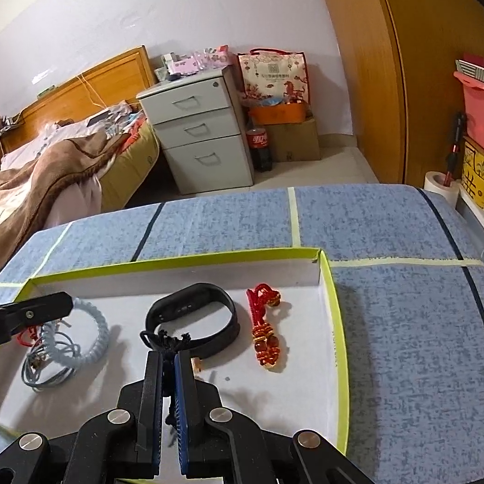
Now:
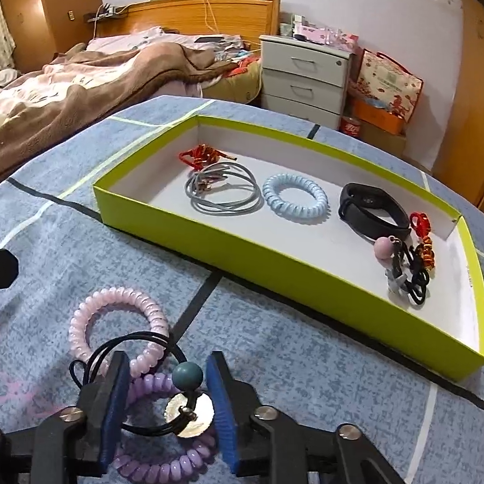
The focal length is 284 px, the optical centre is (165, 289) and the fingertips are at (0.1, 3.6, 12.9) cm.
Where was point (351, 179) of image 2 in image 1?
[170, 285]
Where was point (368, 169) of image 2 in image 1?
[189, 264]
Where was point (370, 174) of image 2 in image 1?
[192, 268]
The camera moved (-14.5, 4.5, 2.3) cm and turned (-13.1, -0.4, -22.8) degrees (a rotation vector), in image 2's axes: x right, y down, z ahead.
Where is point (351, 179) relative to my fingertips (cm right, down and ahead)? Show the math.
In image 1: (170, 285)
Lens distortion: too large to triangulate
Depth ≈ 19.5 cm
Right of the camera ≈ 16.3 cm
Down from the camera ≈ -9.7 cm
Offset = (right, down, depth) - fingertips = (16.3, -9.7, 19.5) - (0.1, 3.6, 12.9) = (16.2, -13.3, 6.6) cm
Between the fingers? no
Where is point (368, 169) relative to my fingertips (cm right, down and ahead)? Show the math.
In image 1: (189, 264)
Lens distortion: too large to triangulate
Depth ≈ 18.0 cm
Right of the camera ≈ 17.3 cm
Down from the camera ≈ -10.3 cm
Offset = (right, down, depth) - fingertips = (17.3, -10.3, 18.0) - (0.1, 3.6, 12.9) = (17.2, -13.9, 5.1) cm
Between the fingers? no
